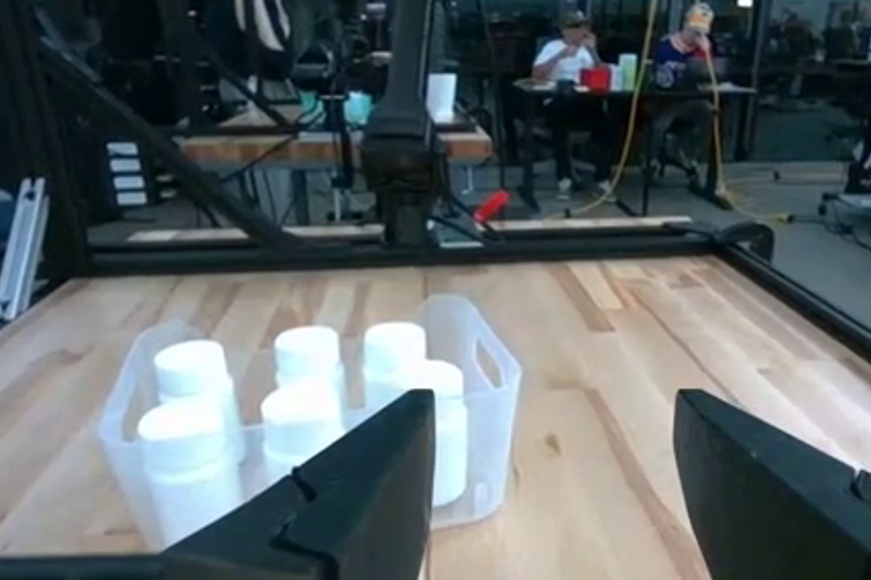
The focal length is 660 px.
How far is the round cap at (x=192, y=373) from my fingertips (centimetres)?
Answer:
23.7 centimetres
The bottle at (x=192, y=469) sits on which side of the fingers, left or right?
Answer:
left
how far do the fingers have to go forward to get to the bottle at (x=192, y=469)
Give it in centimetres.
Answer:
14.6 centimetres
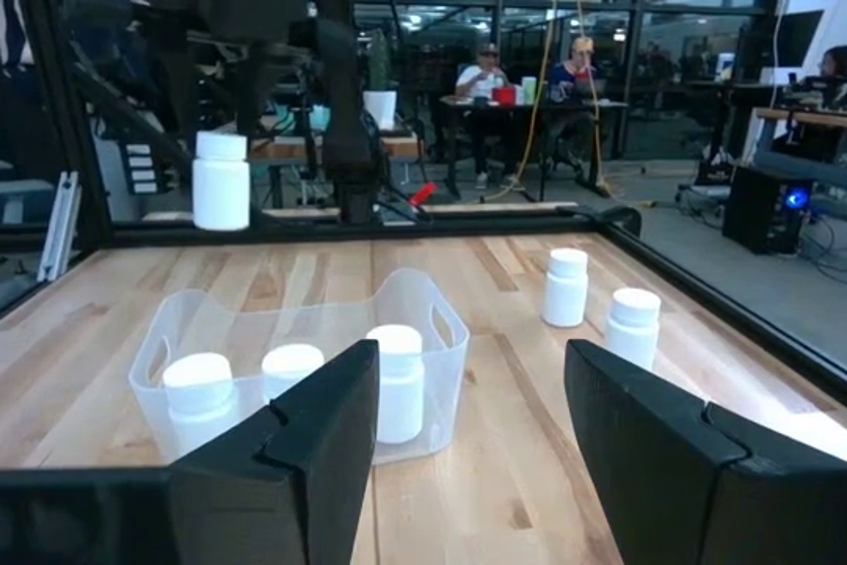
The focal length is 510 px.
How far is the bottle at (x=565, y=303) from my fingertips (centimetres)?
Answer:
40.9 centimetres
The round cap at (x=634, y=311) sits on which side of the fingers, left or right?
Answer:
right
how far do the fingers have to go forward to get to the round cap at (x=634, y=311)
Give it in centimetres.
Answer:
26.4 centimetres
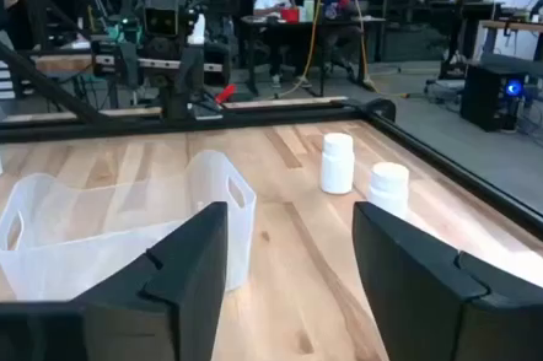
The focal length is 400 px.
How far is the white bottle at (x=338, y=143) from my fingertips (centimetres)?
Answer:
39.6 centimetres
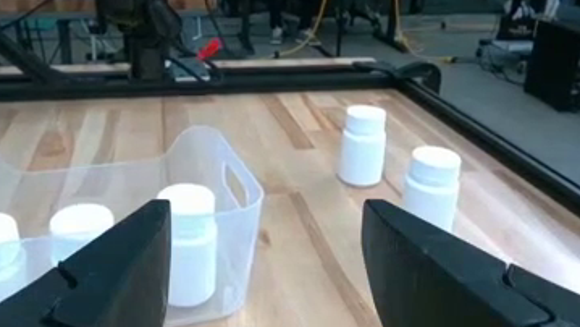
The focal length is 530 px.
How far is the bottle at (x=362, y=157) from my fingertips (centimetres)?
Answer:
40.6 centimetres
